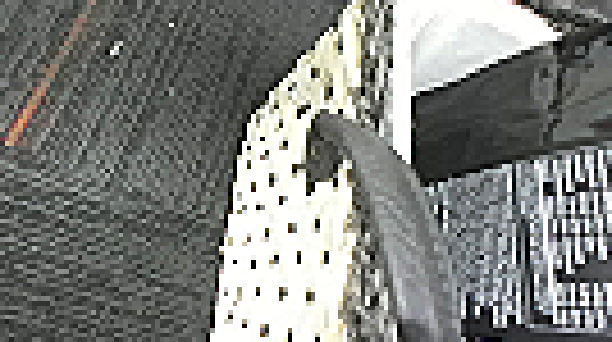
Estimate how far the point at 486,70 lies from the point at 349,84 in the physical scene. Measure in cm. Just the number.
9.8

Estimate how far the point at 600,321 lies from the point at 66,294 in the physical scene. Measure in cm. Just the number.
26.6

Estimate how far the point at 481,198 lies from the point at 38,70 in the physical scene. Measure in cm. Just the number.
27.8

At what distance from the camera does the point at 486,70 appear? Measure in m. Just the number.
0.220

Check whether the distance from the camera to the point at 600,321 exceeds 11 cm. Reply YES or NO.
YES.

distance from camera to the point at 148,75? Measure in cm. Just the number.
29.5

